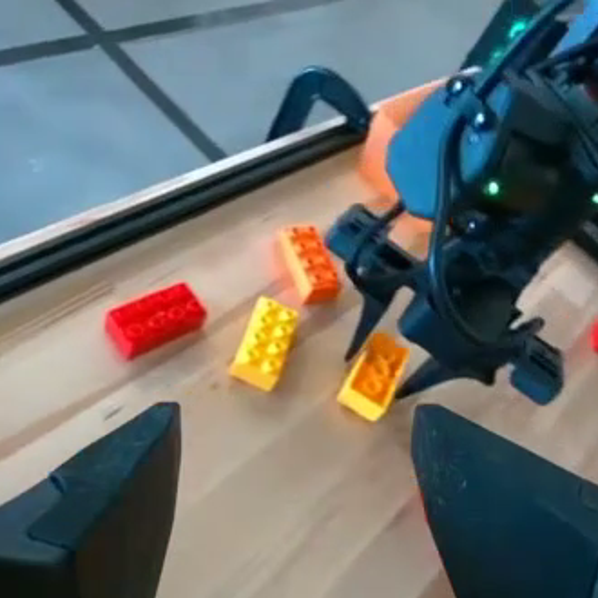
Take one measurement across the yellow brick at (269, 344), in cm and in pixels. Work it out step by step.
Physical span ≈ 3.2 cm
Edges: (245, 335), (287, 352)
Span in the image = √((287 − 245)² + (352 − 335)²) = 45 px
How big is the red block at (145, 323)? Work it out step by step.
Physical span ≈ 6.4 cm
Edges: (112, 338), (196, 300)
Span in the image = √((196 − 112)² + (338 − 300)²) = 92 px
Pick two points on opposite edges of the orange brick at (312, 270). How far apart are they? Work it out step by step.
Physical span ≈ 6.9 cm
Edges: (294, 226), (325, 300)
Span in the image = √((325 − 294)² + (300 − 226)²) = 80 px
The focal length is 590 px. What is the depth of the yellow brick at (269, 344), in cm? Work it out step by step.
Distance from the camera = focal length × physical span ÷ span in the image = 590 × 3.2 ÷ 45 = 42.0 cm
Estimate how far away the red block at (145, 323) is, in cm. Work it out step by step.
Distance from the camera = focal length × physical span ÷ span in the image = 590 × 6.4 ÷ 92 = 41.0 cm
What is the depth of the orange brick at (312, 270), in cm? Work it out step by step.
Distance from the camera = focal length × physical span ÷ span in the image = 590 × 6.9 ÷ 80 = 50.9 cm
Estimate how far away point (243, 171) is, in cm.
52.3
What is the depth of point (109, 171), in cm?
171.9
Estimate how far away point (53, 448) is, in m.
0.348
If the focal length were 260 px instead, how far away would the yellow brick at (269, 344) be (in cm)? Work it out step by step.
Distance from the camera = focal length × physical span ÷ span in the image = 260 × 3.2 ÷ 45 = 18.5 cm
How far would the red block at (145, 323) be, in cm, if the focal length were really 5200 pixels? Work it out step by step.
Distance from the camera = focal length × physical span ÷ span in the image = 5200 × 6.4 ÷ 92 = 361.7 cm
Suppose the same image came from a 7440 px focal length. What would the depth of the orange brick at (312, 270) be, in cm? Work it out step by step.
Distance from the camera = focal length × physical span ÷ span in the image = 7440 × 6.9 ÷ 80 = 641.7 cm
